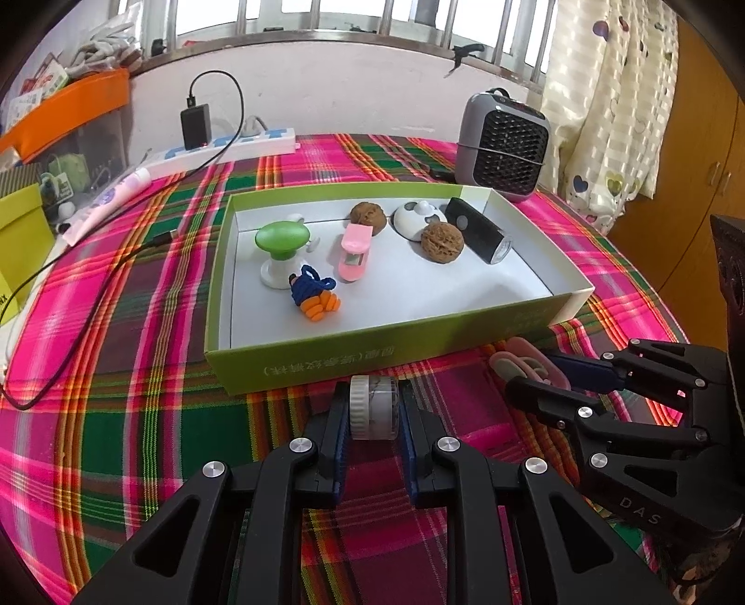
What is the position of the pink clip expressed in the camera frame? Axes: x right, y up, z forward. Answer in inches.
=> 3.1, -0.9, 5.3
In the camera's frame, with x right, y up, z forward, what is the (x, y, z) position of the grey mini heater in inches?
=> 5.9, 7.7, 10.1
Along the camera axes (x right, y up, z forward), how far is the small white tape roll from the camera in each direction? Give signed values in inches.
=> 0.0, -1.3, 4.0
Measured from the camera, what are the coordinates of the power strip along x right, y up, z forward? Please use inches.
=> -5.9, 9.4, 12.9
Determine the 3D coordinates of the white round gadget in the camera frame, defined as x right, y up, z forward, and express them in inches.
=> 1.4, 3.0, 8.4
